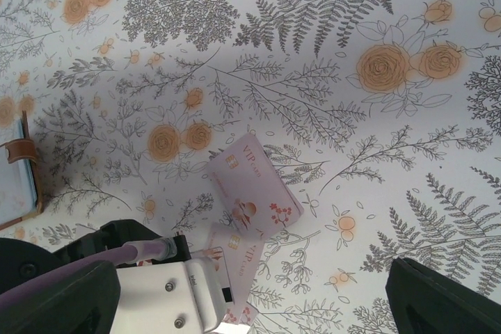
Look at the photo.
Input: Moving sideways, through which edge could the brown card holder at pixel (19, 147) leave the frame after the shorter trip: right or left?
Output: left
Input: Would a person facing the camera need to reach to their right to get the brown card holder at pixel (19, 147)?
Output: yes
